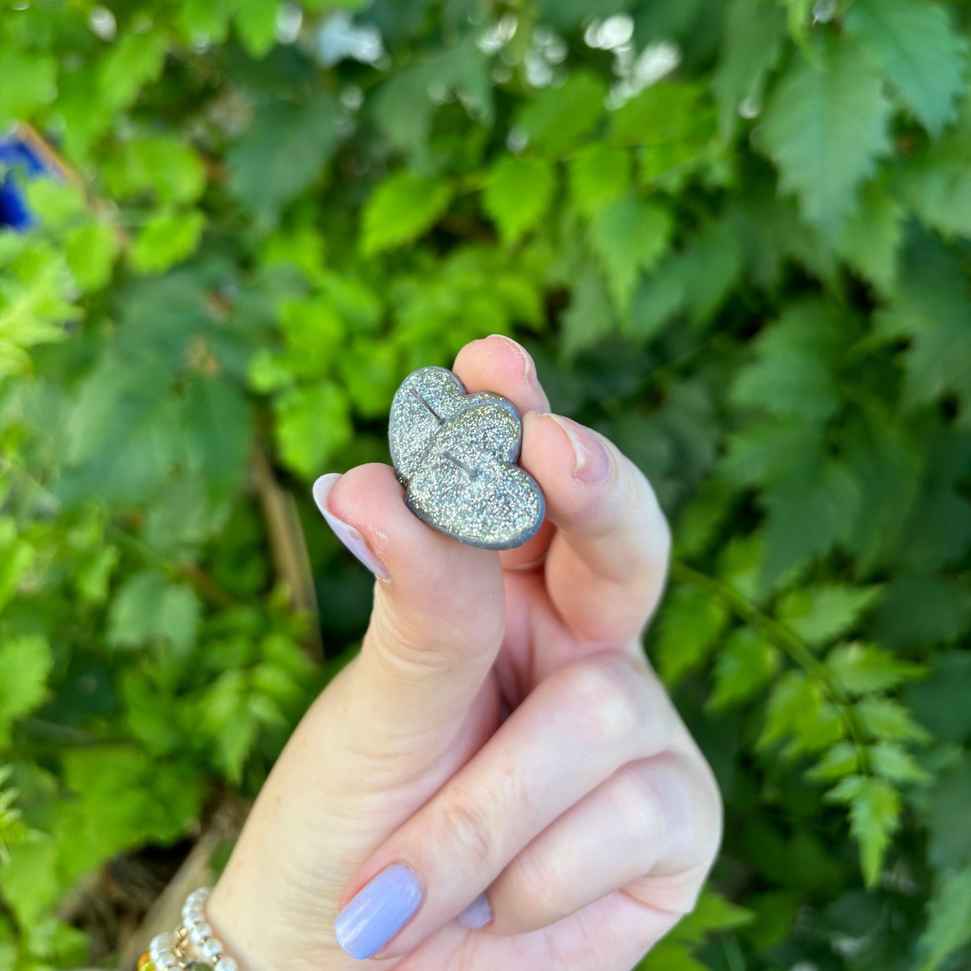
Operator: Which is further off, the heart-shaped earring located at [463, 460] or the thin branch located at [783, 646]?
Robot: the thin branch
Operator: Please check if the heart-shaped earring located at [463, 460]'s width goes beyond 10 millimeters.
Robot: yes
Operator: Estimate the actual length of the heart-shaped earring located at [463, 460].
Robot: 32 millimeters
